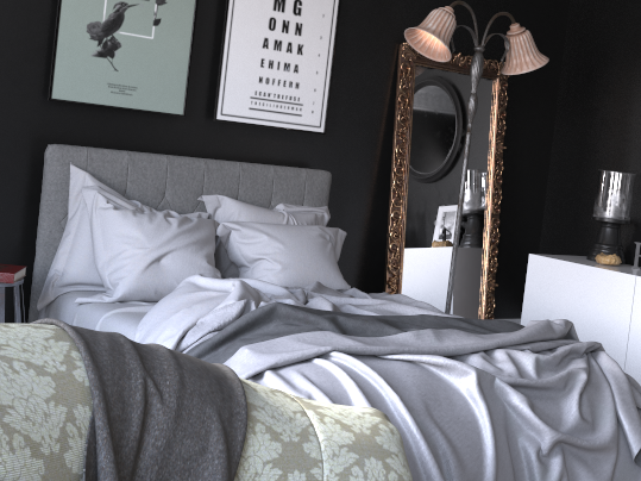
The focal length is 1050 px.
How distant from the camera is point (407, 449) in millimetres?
3668

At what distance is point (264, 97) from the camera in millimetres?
6339

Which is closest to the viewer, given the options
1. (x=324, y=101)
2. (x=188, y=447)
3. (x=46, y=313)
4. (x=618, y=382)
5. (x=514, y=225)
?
(x=188, y=447)

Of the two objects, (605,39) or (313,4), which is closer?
(313,4)

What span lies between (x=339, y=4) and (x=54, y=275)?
244 centimetres

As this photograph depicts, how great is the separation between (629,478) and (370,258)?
305 centimetres

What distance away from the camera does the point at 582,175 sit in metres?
7.58

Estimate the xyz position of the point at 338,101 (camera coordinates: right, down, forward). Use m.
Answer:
(0.11, -0.88, 6.70)

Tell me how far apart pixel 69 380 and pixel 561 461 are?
2852mm

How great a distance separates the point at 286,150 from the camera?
6.54 metres

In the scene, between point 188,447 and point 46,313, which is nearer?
point 188,447

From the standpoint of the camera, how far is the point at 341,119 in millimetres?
6735

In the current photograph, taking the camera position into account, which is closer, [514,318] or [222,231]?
[222,231]

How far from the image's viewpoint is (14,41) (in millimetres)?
5540

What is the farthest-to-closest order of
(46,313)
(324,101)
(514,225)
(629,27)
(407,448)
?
(514,225) > (629,27) > (324,101) > (46,313) > (407,448)

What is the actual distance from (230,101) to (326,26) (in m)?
0.82

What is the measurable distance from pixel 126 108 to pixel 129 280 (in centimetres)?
113

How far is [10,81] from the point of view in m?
5.55

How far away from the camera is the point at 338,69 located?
6666 mm

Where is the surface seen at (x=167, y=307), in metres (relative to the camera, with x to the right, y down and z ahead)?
(-0.66, 0.29, 4.67)

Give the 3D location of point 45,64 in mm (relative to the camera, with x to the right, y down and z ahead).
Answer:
(-1436, -923, 5642)

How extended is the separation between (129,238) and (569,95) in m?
3.81

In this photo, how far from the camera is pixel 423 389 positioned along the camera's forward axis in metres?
3.92
